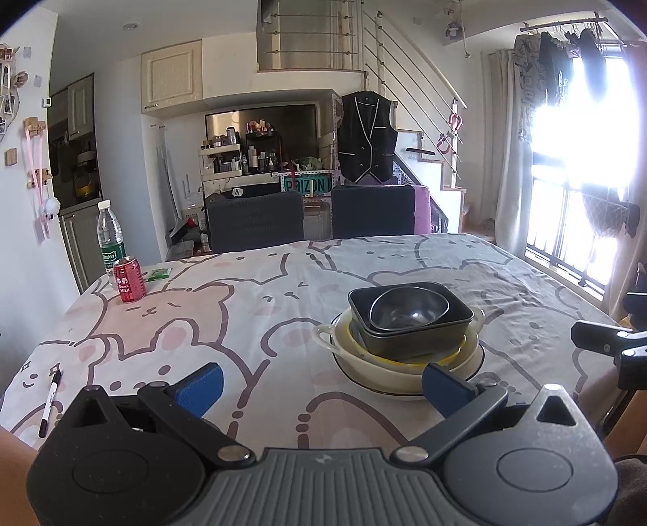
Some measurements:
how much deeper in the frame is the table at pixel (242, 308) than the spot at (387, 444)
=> by 27 centimetres
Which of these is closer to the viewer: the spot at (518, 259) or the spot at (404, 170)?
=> The spot at (518, 259) is nearer.
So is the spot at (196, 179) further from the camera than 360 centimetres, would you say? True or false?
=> false
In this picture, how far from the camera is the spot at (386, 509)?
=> Around 4 centimetres.
